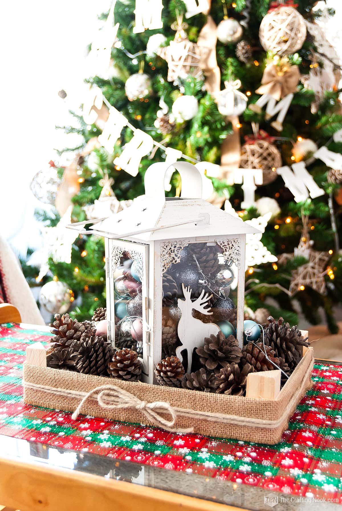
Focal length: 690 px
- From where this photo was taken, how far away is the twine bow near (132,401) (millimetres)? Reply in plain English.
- From the viewpoint of this photo, the twine bow near (132,401) is 854 mm away.
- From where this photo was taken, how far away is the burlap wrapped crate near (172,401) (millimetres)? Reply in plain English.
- From the viewpoint of this photo, the burlap wrapped crate near (172,401) is 849 mm away.
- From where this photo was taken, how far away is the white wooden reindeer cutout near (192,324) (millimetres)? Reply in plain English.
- From the viewpoint of this photo, the white wooden reindeer cutout near (192,324) is 892 mm away.
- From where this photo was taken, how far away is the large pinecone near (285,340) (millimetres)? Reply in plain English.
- From the viewpoint of this photo, the large pinecone near (285,340) is 940 mm away.
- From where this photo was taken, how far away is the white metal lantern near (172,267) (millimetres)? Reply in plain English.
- From the viewpoint of this photo, the white metal lantern near (172,267) is 890 mm away.
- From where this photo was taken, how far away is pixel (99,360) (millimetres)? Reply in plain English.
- From the viewpoint of this photo, pixel (99,360) is 909 mm away.
